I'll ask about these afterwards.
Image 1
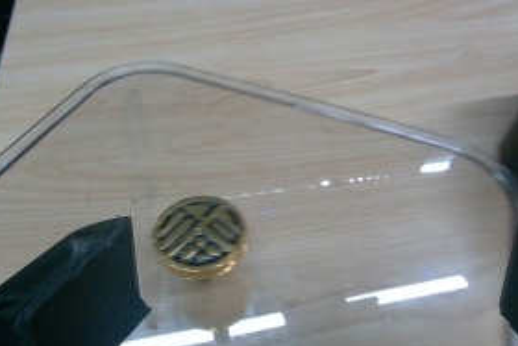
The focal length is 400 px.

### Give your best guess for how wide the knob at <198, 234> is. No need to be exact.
Approximately 3 centimetres.

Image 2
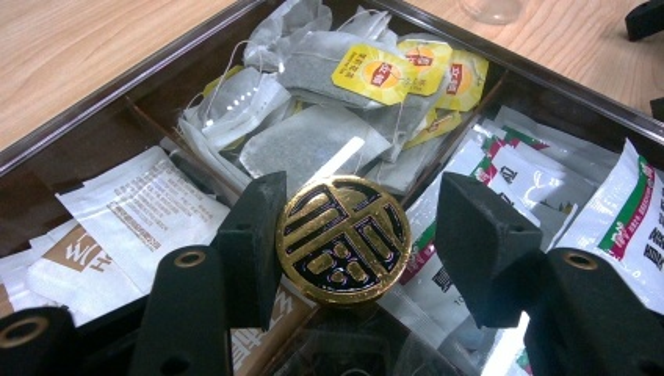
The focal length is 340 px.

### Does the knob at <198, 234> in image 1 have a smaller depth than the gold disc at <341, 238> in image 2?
No.

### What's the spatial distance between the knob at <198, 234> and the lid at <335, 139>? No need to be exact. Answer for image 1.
Approximately 11 centimetres.

